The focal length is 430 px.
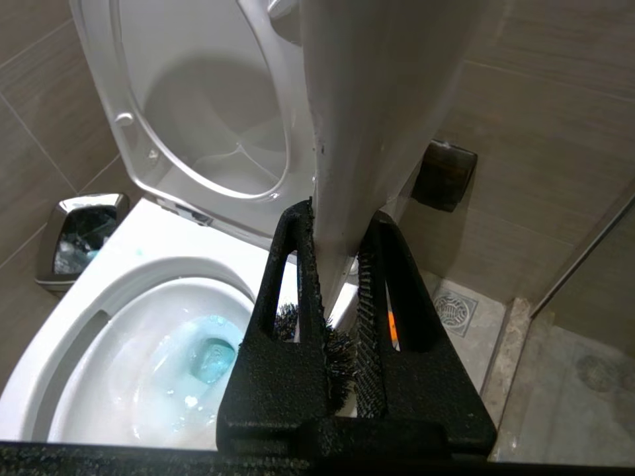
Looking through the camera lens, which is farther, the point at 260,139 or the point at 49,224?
the point at 49,224

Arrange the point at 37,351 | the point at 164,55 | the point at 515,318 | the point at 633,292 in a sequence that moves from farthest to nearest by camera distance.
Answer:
the point at 515,318 → the point at 633,292 → the point at 37,351 → the point at 164,55

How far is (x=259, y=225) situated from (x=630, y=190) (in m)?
0.556

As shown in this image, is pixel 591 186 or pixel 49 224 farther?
pixel 49 224

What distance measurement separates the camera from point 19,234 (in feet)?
2.796

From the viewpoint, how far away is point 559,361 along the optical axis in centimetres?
94.0

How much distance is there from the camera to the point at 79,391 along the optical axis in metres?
0.621

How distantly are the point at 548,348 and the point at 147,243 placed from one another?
0.863 meters

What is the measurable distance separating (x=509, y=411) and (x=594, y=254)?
13.53 inches

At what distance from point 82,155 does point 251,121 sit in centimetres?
61.2

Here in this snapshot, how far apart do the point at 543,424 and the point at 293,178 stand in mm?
757

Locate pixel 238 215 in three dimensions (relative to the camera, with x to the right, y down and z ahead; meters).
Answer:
(-0.117, -0.033, 0.617)

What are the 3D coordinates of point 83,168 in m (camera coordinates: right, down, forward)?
(-0.534, -0.158, 0.931)

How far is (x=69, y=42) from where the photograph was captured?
2.630 ft

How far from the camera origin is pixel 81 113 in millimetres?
878

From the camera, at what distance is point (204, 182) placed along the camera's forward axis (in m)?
0.581

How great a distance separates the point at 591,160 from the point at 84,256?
94.8 centimetres

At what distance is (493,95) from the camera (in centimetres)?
63.7

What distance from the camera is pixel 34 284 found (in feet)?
3.036

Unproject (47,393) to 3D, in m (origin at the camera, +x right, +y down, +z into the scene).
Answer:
(-0.380, 0.220, 0.572)

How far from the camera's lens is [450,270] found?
1.039 m

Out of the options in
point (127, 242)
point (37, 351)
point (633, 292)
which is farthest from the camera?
point (633, 292)
